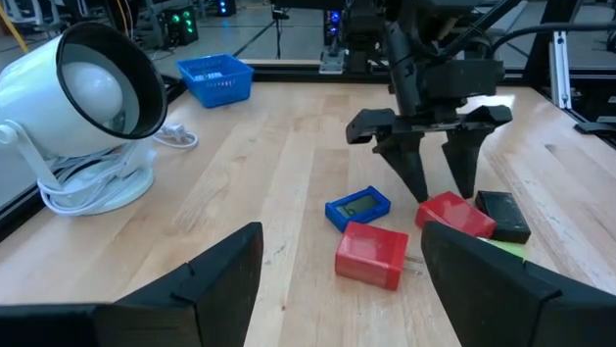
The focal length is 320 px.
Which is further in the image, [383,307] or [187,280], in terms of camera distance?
[383,307]

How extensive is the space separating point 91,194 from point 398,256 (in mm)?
322

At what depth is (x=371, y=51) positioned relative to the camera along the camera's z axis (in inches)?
26.76

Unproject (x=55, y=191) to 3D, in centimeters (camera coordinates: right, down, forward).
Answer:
(-25.3, 1.8, 31.8)

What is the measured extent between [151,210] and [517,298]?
363 mm

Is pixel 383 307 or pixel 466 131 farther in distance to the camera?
pixel 466 131

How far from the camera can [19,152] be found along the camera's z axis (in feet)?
0.996

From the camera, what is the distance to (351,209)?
0.328 metres

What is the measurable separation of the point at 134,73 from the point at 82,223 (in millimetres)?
170

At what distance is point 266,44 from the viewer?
389.8cm

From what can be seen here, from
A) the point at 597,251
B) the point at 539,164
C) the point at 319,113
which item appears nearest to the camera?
the point at 597,251

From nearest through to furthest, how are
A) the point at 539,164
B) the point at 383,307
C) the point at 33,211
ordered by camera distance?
the point at 383,307 → the point at 33,211 → the point at 539,164

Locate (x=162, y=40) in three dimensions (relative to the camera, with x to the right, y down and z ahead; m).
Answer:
(-2.053, -1.866, 4.481)

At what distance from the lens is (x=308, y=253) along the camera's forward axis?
29.6cm

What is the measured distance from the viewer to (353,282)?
0.268 meters

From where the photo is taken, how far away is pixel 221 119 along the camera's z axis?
54.8cm

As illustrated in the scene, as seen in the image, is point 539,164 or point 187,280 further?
point 539,164

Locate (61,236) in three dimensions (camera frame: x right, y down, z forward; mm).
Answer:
(-252, 65, 323)

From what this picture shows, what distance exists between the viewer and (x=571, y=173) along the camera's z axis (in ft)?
1.265

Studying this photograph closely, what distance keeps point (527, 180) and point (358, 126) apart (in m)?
0.232

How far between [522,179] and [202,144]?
433 mm

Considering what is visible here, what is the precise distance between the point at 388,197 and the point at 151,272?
252 mm

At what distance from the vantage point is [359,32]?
0.647 meters
